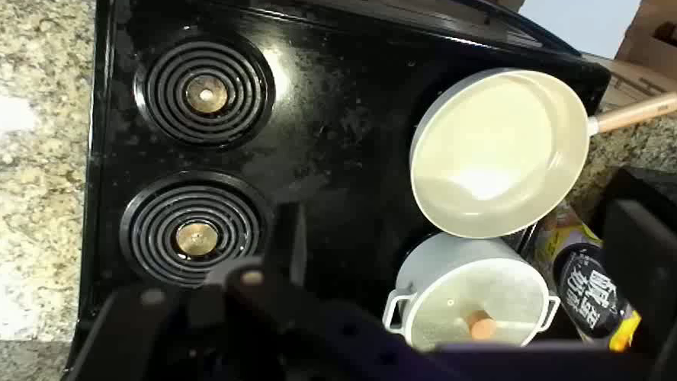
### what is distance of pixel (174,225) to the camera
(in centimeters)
85.9 cm.

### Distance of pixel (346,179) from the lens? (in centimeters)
89.3 cm.

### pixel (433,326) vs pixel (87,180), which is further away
Pixel (433,326).

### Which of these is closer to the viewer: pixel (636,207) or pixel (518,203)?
Pixel (636,207).

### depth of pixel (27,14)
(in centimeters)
72.5 cm.

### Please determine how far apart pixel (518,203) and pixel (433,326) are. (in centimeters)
25.0 cm.

